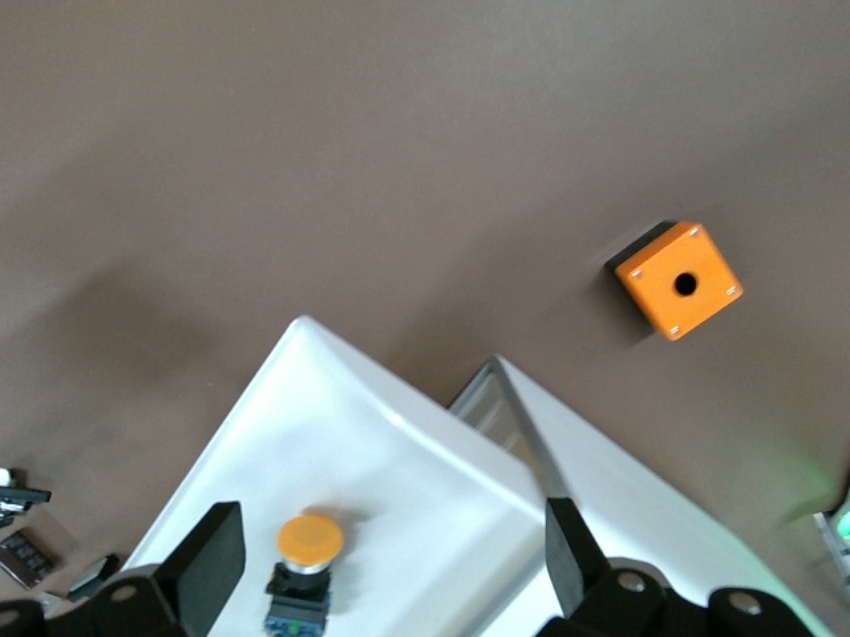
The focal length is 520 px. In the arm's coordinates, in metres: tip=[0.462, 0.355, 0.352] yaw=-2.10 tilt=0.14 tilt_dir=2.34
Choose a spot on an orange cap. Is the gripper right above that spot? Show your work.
Orange cap: at (308, 538)
Spot straight below the gripper: (426, 290)
Gap right in the picture: about -0.063 m
Gap up in the picture: about -0.098 m
Picture right, in the arm's axes = (cos(yaw), sin(yaw)) = (cos(-2.10), sin(-2.10)) = (-0.505, -0.863)
Picture up, in the arm's axes = (-sin(yaw), cos(yaw)) = (0.863, -0.505)
Move = gap right * picture right + gap up * picture up = -0.063 * (-0.505, -0.863) + (-0.098) * (0.863, -0.505) = (-0.053, 0.104) m
Target = tip + move = (0.462, 0.355) + (-0.053, 0.104) = (0.409, 0.459) m
Distance to move = sqrt((-0.053)^2 + 0.104^2) = 0.117 m
Lined up (within 0.02 m)? 0.117 >= 0.02, so no
